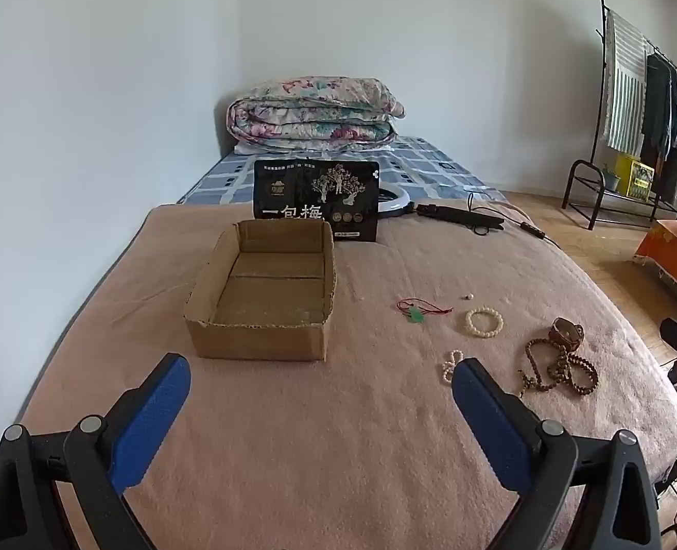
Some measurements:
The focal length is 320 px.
Estimate the camera's range to the spot at column 176, row 438. Use m.
=> 0.262 m
Find the folded quilt. Give the pixel, then the depth in m.
=> column 317, row 110, 1.172 m
is there an empty cardboard box here
Write 1 for yes and 0 for no.
=> 1
Along the viewing direction, how far away is the spot at column 408, row 162? Use m.
=> 1.154 m
At which pixel can you see a black snack bag, and how far away, in m?
=> column 317, row 198, 0.575 m
